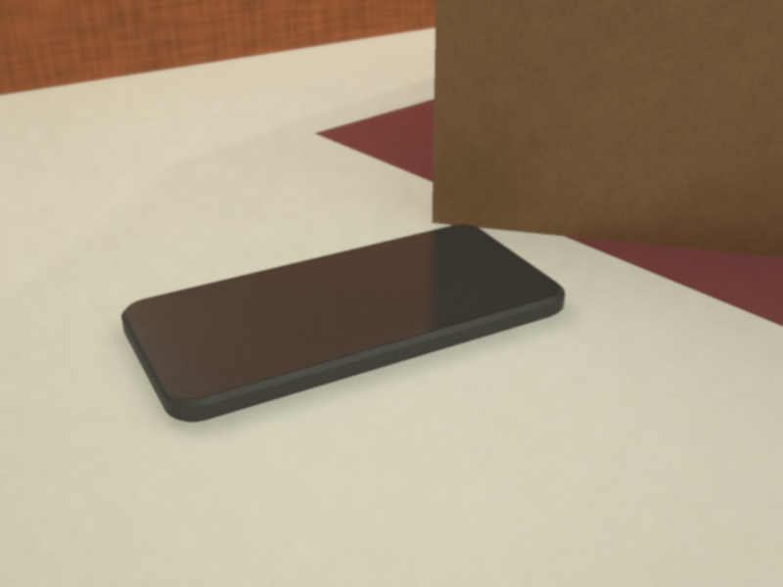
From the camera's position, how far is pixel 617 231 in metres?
0.38

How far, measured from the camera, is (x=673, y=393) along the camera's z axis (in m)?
0.29

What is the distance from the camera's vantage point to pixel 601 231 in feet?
1.24

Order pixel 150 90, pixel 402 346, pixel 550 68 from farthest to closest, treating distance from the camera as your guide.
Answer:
pixel 150 90, pixel 550 68, pixel 402 346

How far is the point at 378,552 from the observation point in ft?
0.75

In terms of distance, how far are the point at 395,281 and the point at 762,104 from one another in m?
0.15

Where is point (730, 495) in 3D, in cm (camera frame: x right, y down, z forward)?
(9.0, 5.4, 24.6)

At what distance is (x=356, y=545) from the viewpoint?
23.0 cm

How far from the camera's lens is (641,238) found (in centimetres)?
37.5

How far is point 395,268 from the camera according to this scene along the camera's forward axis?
0.34m

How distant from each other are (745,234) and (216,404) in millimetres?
219

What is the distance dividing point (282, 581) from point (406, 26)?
79.7 centimetres

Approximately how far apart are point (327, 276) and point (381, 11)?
64.2 cm

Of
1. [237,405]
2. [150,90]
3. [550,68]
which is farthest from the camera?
[150,90]

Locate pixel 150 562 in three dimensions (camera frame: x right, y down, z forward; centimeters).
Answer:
(-5.9, 6.6, 22.6)

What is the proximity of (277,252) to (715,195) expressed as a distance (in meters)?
0.17

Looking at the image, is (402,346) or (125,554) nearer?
(125,554)

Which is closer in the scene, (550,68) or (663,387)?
(663,387)

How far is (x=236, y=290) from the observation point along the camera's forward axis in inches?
12.92

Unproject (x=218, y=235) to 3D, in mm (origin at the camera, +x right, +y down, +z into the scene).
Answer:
(-72, -24, 386)

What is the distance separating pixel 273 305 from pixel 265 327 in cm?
1.4

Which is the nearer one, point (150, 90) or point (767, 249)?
point (767, 249)

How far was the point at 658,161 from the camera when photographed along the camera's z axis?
35.8cm
